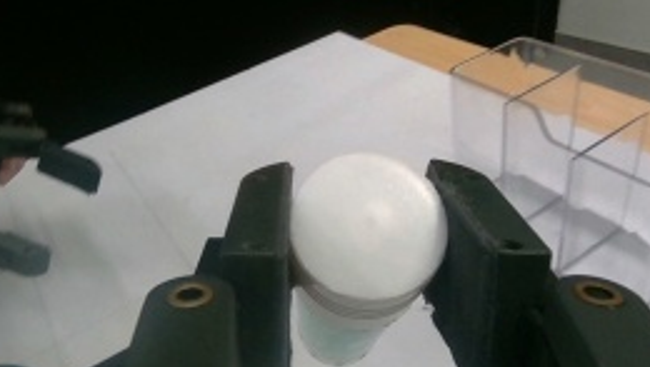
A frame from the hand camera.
**Question:** When you look at this photo, can you tell me which of the two, the surface at (623,21) or the bottle at (363,240), is positioned farther away from the camera that took it? Return JSON.
**Answer:** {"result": "surface at (623,21)"}

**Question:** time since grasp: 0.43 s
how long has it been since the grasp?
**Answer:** it's been 0.43 s since the grasp.

**Question:** If I'm looking through this camera, how far away is the surface at (453,33)? Use centimetres. Return JSON.
**Answer:** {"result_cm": 153.9}

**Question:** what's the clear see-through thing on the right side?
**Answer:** it's a clear plastic container with dividers.

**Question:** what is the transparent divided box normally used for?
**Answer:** it's normally used for sorting and storing small items.

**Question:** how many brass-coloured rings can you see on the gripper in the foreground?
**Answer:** there are two brass-coloured rings.

